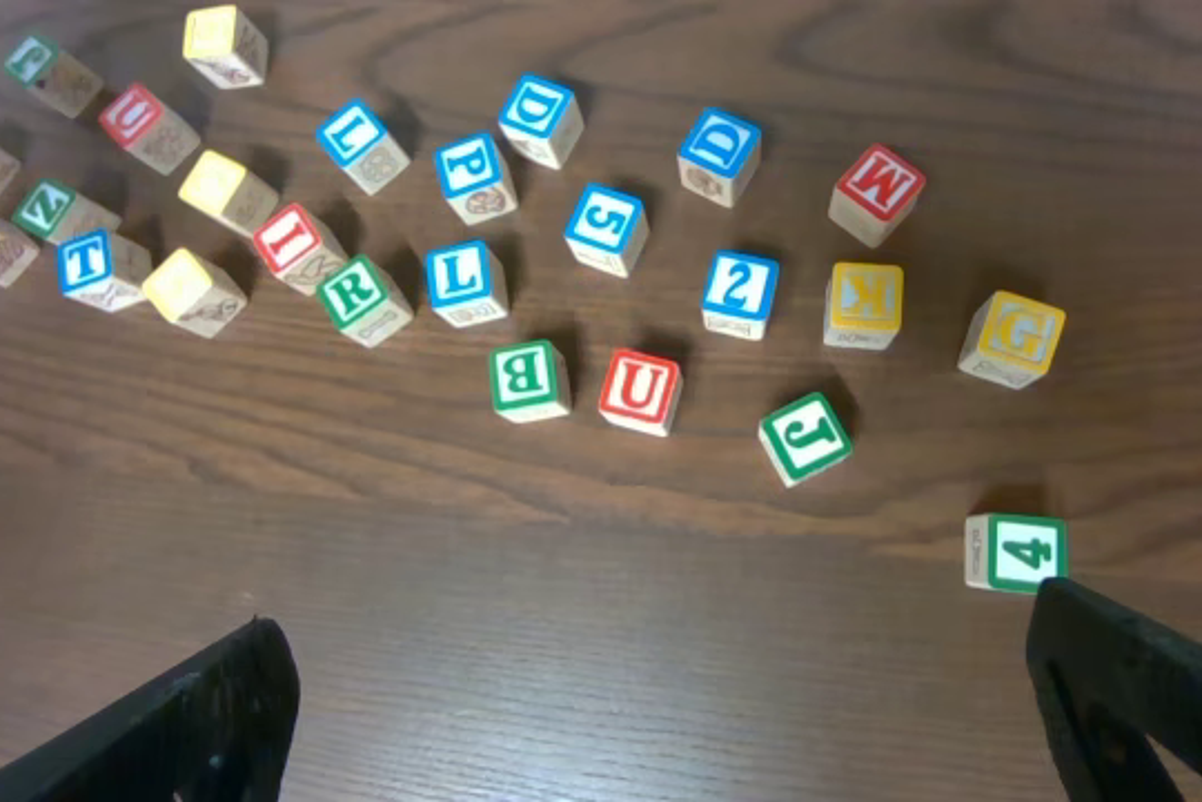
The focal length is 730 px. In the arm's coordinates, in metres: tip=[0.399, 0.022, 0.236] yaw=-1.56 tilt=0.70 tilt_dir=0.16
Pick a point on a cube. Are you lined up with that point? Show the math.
Cube: pixel (1013, 333)
Going straight down, the gripper lands at: (705, 613)
Offset right in the picture ~ 0.135 m
Offset up in the picture ~ 0.117 m
Picture right, in the arm's axes = (cos(yaw), sin(yaw)) = (cos(-1.56), sin(-1.56)) = (0.011, -1.000)
Picture up, in the arm's axes = (-sin(yaw), cos(yaw)) = (1.000, 0.011)
Move = offset right * picture right + offset up * picture up = 0.135 * (0.011, -1.000) + 0.117 * (1.000, 0.011) = (0.118, -0.134) m
Goal = tip + move = (0.399, 0.022) + (0.118, -0.134) = (0.517, -0.112) m
Length of the move = sqrt(0.118**2 + (-0.134)**2) = 0.179 m
Lined up (within 0.02 m)? 0.179 >= 0.02, so no
